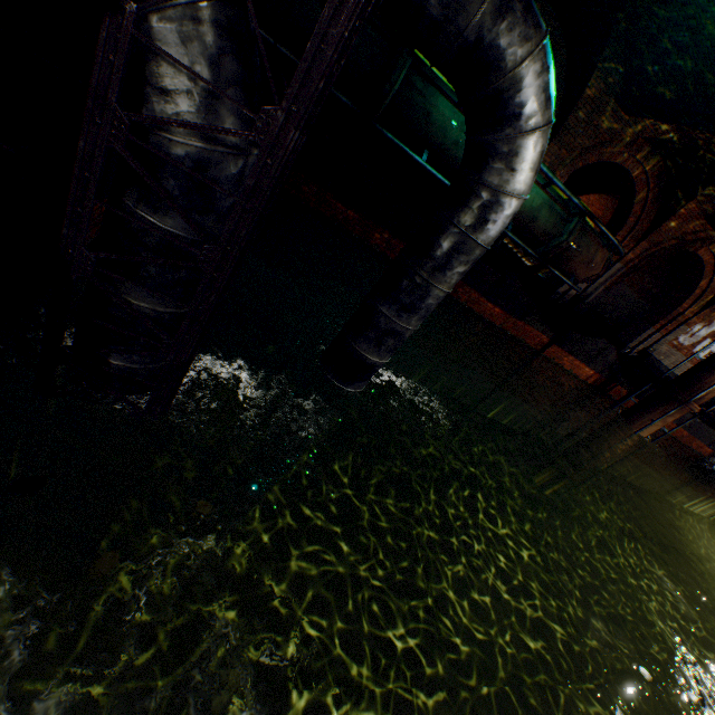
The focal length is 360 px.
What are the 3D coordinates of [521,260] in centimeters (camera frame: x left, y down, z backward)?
(-655, -387, -1431)

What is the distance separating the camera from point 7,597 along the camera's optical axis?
3822 millimetres

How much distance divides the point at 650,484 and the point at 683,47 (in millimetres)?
19531

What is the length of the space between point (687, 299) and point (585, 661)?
42.5 feet

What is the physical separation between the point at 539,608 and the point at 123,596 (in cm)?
985

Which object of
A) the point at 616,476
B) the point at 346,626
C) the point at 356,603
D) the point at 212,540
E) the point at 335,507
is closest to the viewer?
the point at 212,540

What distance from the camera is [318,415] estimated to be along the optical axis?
424 cm

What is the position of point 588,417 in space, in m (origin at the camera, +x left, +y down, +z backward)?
(-9.31, 2.41, -14.42)

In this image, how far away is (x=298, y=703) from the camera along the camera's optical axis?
499 cm

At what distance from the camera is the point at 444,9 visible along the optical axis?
2.10 m

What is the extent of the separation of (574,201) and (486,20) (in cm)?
534

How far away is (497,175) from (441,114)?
3.58 metres

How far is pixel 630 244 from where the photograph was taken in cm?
1175

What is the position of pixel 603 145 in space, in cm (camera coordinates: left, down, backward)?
(-672, -577, -975)

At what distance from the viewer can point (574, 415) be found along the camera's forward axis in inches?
560

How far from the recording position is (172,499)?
584cm

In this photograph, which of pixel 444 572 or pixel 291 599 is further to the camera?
pixel 444 572

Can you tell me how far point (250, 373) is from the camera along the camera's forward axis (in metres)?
8.83

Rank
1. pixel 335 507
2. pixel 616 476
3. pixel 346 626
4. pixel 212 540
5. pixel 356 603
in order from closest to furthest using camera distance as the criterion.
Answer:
pixel 212 540 → pixel 346 626 → pixel 356 603 → pixel 335 507 → pixel 616 476

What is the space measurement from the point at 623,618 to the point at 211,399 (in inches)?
565

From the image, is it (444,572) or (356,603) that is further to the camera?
(444,572)

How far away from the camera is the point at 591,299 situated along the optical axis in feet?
43.0

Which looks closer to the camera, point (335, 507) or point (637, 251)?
point (335, 507)
